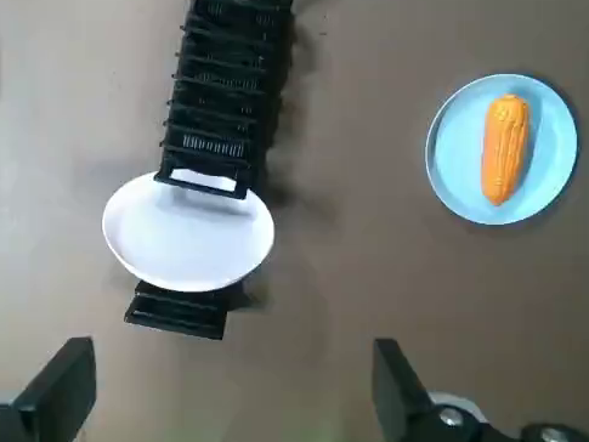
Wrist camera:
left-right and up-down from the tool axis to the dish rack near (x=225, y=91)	3.6 centimetres left, then 10.9 centimetres up
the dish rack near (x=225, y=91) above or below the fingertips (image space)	above
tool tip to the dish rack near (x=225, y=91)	42.2 centimetres
